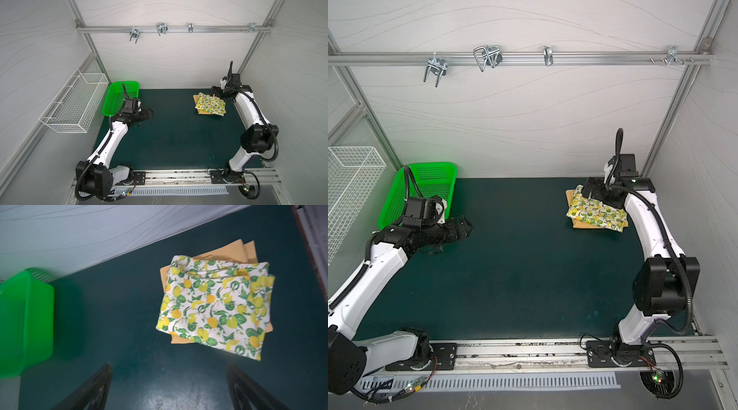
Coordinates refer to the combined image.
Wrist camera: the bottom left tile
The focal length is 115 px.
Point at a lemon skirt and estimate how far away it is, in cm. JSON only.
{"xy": [216, 304], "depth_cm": 27.3}
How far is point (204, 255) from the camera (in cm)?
32.2
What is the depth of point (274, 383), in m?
0.25
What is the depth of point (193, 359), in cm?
30.8
